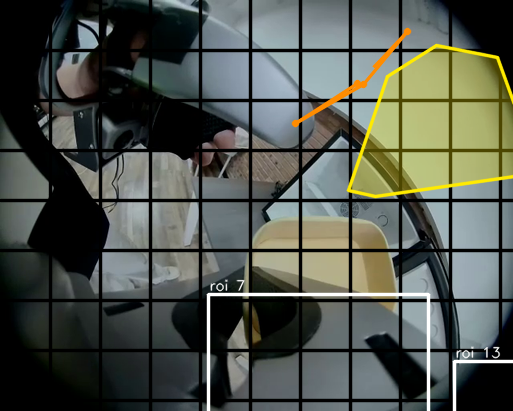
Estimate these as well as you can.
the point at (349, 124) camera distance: 62.5 centimeters.
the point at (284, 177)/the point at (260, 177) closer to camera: The point at (284, 177).
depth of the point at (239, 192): 61.0 centimeters.
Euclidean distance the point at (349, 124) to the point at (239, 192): 90.2 centimeters.
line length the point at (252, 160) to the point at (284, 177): 51.0 centimeters.
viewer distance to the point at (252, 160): 138.0 centimeters.
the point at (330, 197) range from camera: 52.8 centimeters.
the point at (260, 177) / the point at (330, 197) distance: 86.7 centimeters.
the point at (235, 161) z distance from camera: 162.3 centimeters.
